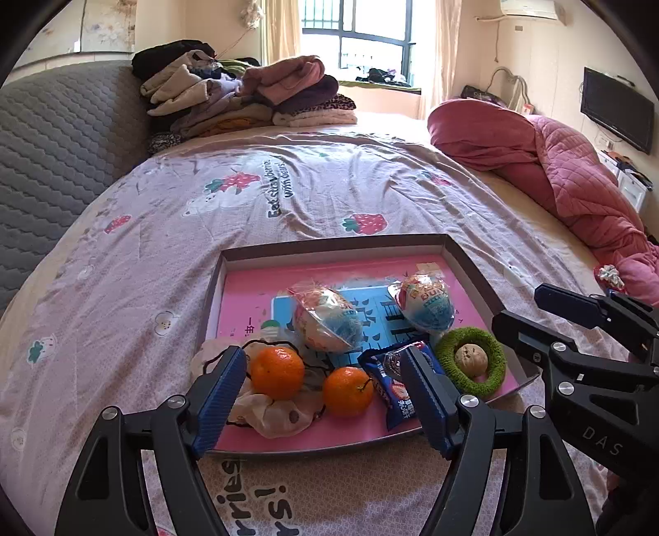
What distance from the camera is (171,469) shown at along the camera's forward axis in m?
0.04

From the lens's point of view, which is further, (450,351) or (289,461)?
(450,351)

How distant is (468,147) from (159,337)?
88.8 centimetres

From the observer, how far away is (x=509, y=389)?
0.597 ft

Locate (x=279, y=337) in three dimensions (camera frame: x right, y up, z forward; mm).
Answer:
(-37, -45, 202)

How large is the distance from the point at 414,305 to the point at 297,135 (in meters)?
0.71

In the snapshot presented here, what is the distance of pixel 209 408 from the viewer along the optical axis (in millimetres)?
72

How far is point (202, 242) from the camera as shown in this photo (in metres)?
0.34

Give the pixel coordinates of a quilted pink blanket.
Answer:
(577, 182)

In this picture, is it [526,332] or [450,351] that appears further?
[450,351]

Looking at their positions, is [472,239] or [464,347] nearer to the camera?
[464,347]

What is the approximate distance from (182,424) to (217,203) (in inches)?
16.82

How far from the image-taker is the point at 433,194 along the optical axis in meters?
0.47

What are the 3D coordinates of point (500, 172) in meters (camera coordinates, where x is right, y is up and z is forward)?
(0.566, 0.356, 0.622)

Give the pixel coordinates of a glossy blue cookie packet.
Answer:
(396, 382)

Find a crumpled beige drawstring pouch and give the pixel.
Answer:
(272, 412)

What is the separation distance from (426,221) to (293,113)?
870 mm

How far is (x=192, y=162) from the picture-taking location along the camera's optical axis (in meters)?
0.58

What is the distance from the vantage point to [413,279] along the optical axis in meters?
0.23

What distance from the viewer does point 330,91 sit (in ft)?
2.90
